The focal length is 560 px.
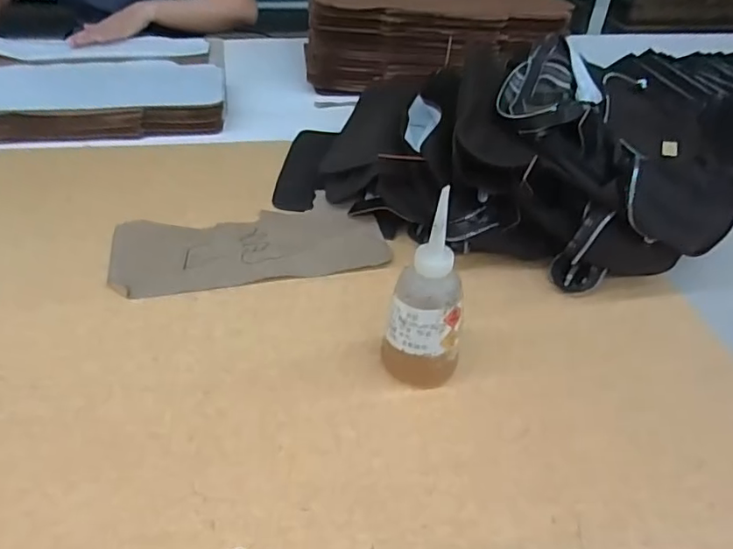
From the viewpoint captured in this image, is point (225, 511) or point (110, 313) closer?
point (225, 511)

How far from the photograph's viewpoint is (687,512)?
40.6 centimetres

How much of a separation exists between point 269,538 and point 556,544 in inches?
7.57

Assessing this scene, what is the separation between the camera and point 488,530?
38.9 centimetres

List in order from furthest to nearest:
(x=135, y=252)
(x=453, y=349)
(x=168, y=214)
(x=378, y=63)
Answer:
(x=378, y=63)
(x=168, y=214)
(x=135, y=252)
(x=453, y=349)

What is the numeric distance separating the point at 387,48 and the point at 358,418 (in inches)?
27.88

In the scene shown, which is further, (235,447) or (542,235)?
(542,235)

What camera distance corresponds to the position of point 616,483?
1.394ft

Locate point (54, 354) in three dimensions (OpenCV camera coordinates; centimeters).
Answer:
(-27.6, 7.0, 49.0)

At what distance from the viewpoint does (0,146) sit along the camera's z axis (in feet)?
2.486

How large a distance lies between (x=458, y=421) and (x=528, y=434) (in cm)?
5.5

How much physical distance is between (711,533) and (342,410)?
0.893 feet

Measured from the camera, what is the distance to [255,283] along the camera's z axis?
0.569m

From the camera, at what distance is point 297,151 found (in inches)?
30.98

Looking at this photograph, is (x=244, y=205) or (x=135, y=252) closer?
(x=135, y=252)

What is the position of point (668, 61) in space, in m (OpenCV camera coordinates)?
(0.561, -0.396, 1.054)

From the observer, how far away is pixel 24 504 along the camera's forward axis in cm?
38.1

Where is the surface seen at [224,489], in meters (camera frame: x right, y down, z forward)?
(-0.102, 0.154, 0.400)

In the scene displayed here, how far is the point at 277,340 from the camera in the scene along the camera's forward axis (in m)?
0.513

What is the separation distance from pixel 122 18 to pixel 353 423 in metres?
1.012

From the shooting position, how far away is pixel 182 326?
1.716 feet

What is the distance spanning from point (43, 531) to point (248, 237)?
13.44 inches

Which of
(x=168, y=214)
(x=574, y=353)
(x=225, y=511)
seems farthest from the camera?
(x=168, y=214)
